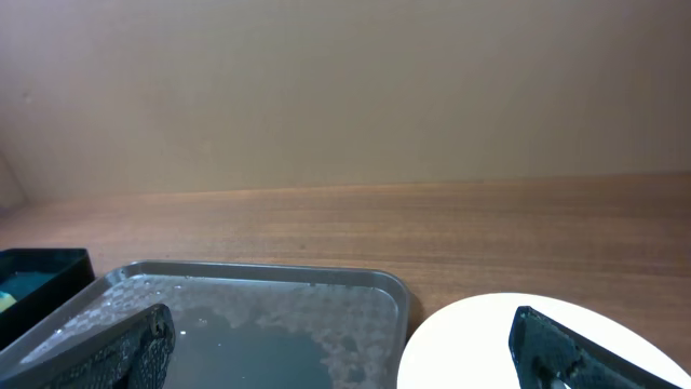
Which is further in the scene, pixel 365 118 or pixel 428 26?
pixel 365 118

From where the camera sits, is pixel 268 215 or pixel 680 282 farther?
pixel 268 215

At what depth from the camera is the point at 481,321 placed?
0.979 feet

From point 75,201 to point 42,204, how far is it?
89 mm

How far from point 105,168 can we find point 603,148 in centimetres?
95.3

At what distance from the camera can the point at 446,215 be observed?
1.640 ft

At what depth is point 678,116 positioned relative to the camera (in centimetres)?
48.5

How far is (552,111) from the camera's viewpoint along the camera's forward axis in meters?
0.519

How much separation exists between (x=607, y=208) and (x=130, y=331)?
0.548m

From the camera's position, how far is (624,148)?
51.8 centimetres

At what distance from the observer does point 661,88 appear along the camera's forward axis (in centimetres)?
47.5

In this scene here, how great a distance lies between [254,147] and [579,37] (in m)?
0.538

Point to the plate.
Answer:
[503,332]

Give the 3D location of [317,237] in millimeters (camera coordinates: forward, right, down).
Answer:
(500, -35, 63)

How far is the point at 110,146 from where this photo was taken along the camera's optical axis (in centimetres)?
74.1

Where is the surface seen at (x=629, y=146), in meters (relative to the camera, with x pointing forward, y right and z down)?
(0.515, 0.428, -0.070)

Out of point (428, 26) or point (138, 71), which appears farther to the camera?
point (138, 71)

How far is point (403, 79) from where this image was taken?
547 millimetres
